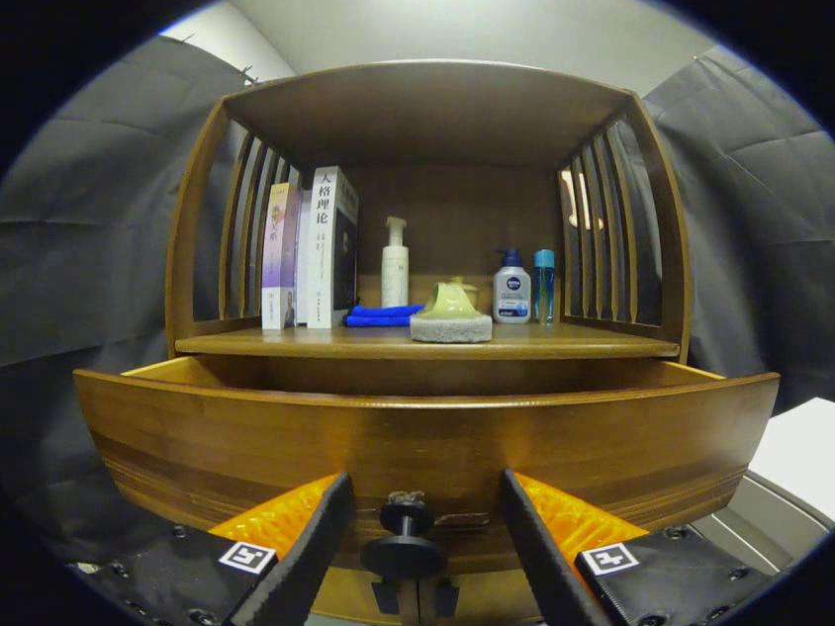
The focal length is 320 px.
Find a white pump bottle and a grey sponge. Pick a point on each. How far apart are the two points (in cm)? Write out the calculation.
White pump bottle: at (394, 271), depth: about 49.5 cm
Grey sponge: at (429, 328), depth: about 27.8 cm
Difference across the image: about 13.5 cm
Depth difference = 49.5 - 27.8 = 21.7 cm
Straight-line distance = sqrt(difference across the image^2 + depth difference^2) = sqrt(13.5^2 + 21.7^2) = 25.6 cm
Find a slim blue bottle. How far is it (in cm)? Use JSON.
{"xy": [543, 259], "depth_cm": 50.0}
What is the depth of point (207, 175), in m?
0.260
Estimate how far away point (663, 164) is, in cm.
21.9
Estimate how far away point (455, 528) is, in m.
0.147
